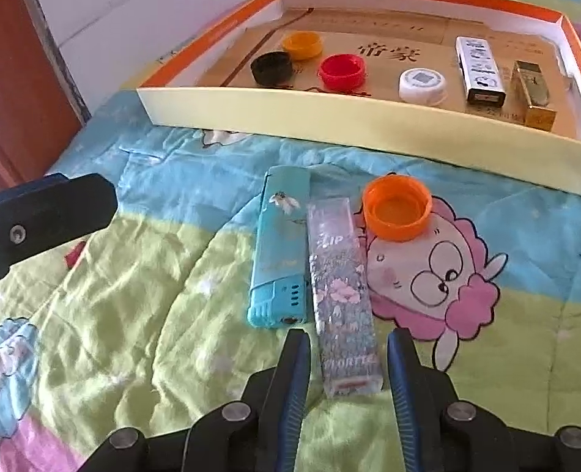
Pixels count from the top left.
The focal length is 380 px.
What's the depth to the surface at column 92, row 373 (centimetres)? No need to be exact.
It's roughly 15 cm from the lens.
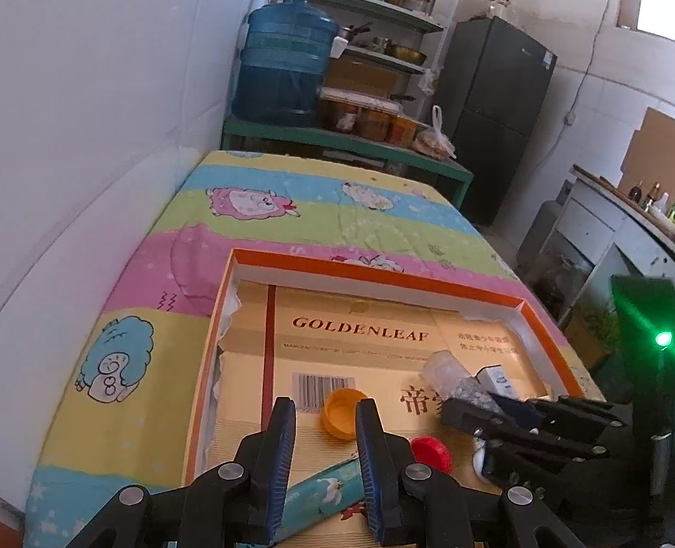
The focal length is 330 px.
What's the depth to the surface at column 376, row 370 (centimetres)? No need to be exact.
It's roughly 22 cm from the lens.
